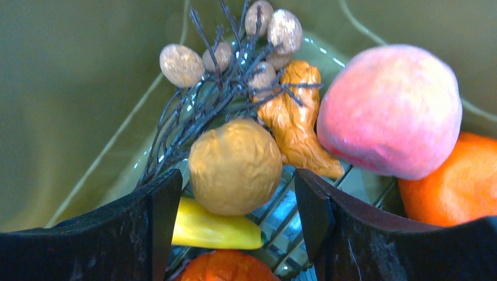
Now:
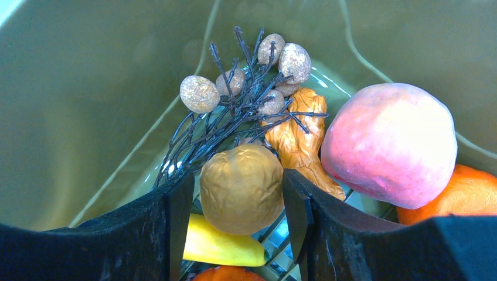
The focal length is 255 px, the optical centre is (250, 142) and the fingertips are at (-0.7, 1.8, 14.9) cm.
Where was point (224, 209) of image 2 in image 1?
[214, 187]
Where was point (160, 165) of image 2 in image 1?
[150, 150]
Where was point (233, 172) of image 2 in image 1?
[222, 148]
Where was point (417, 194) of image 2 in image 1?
[420, 162]
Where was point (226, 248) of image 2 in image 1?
[220, 231]
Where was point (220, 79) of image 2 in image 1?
[206, 54]
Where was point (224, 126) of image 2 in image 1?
[213, 102]
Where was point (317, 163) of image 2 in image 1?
[313, 137]
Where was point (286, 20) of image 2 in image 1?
out of view
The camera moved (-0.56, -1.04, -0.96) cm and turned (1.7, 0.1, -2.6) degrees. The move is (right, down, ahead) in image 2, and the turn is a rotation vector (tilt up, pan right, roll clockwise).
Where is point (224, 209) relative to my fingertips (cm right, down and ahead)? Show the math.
Same point in image 1: (214, 187)
Lens distortion: small
Corrected for the turn = (214, 187) rotated by (-1.7, -0.1, 2.6) degrees = (211, 193)
Disparity in y = 193 - 209 = -16 px
Pixels from centre = 193 - 142 = 51 px
Depth = (focal length * move down - pixels from centre * move ahead) / disparity = (255 * (-1.04) - 51 * (-0.96)) / (-16) = (-265.2 - (-48.96)) / (-16) = -216.24 / (-16) = 13.5 cm
Right of the camera = (x - centre x) * depth / focal length = (224 - 250) * 13.5 / 255 = -1.4 cm
Down from the camera = (y - centre y) * depth / focal length = (209 - 142) * 13.5 / 255 = 3.5 cm
From the fingertips = (right, down, depth) - fingertips = (-1.4, 3.5, 13.5) - (-0.7, 1.8, 14.9) = (-0.7, 1.7, -1.4) cm
Would closing now pinch that exact spot? yes
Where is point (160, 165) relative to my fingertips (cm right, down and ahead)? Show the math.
Same point in image 1: (150, 150)
Lens distortion: small
Corrected for the turn = (150, 150) rotated by (-1.7, -0.1, 2.6) degrees = (149, 153)
Disparity in y = 153 - 165 = -12 px
Pixels from centre = 153 - 142 = 11 px
Depth = (focal length * move down - pixels from centre * move ahead) / disparity = (255 * (-1.04) - 11 * (-0.96)) / (-12) = (-265.2 - (-10.56)) / (-12) = -254.64 / (-12) = 21.2 cm
Right of the camera = (x - centre x) * depth / focal length = (160 - 250) * 21.2 / 255 = -7.5 cm
Down from the camera = (y - centre y) * depth / focal length = (165 - 142) * 21.2 / 255 = 1.9 cm
From the fingertips = (right, down, depth) - fingertips = (-7.5, 1.9, 21.2) - (-0.7, 1.8, 14.9) = (-6.8, 0.1, 6.3) cm
Would closing now pinch that exact spot? no
